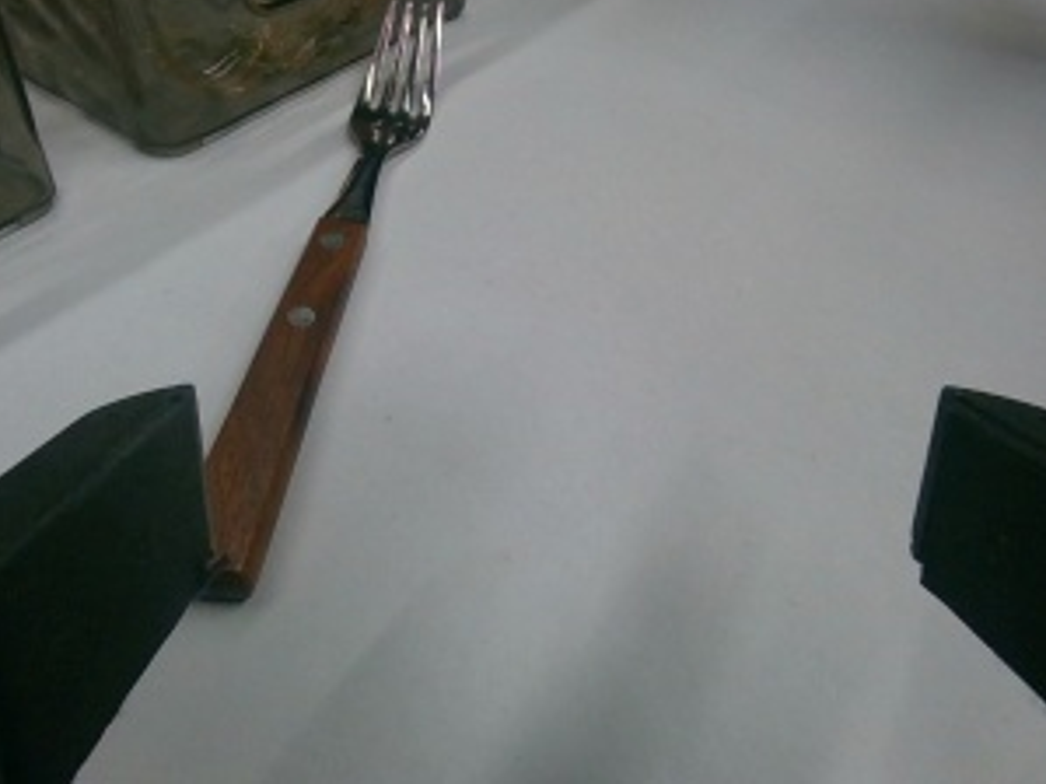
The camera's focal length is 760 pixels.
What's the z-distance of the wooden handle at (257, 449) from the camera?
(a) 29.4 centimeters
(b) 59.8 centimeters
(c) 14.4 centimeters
c
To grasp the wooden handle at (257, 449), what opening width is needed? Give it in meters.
0.014 meters
